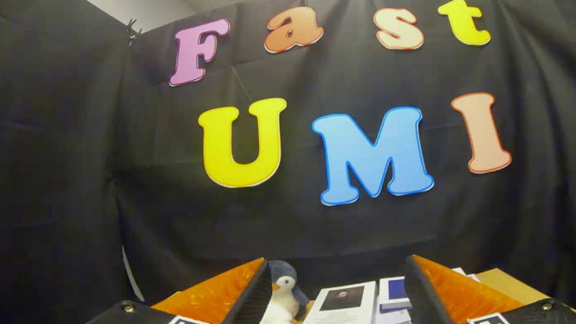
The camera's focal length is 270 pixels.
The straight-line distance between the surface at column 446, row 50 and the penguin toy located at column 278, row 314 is 109 centimetres.
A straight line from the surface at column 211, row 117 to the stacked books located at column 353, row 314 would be 85 centimetres long.
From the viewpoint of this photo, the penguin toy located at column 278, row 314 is 54 centimetres away.
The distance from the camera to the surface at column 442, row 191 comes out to 76 centimetres.
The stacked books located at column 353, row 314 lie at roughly 49 centimetres from the camera.
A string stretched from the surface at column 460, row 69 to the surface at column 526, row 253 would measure 79 centimetres.
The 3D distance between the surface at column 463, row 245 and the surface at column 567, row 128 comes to 57 centimetres.
